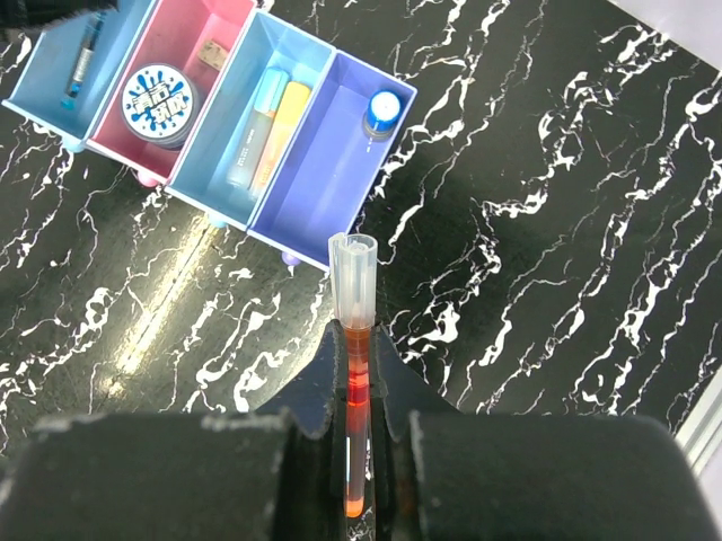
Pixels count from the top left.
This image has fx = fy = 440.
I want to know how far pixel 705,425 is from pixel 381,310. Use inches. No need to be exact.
14
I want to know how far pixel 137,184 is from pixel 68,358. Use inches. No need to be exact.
7
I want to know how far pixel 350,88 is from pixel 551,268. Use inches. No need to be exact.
10
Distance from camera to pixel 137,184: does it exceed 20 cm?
yep
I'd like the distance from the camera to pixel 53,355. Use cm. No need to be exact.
44
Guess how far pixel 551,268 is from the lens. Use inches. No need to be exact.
17
